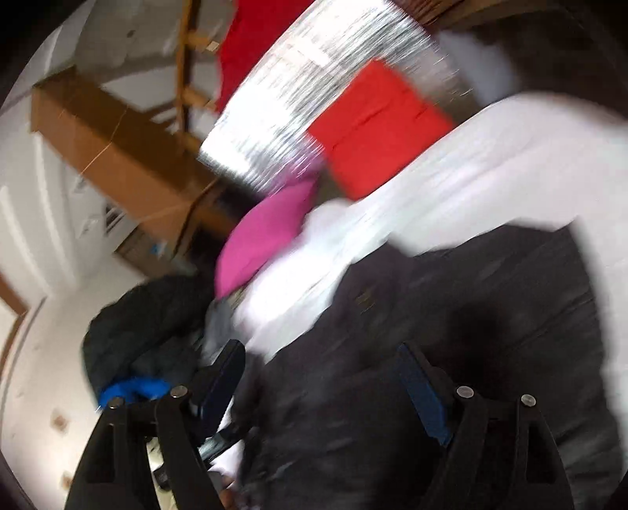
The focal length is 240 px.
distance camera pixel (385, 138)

Approx. 58.0 centimeters.

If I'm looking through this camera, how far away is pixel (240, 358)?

Approx. 10.6 centimeters.

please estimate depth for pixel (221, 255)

Approx. 74.4 centimeters.

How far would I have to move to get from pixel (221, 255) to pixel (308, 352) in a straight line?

Approx. 51.6 centimeters.

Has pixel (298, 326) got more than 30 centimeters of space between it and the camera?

Yes.

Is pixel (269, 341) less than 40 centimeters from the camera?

No.

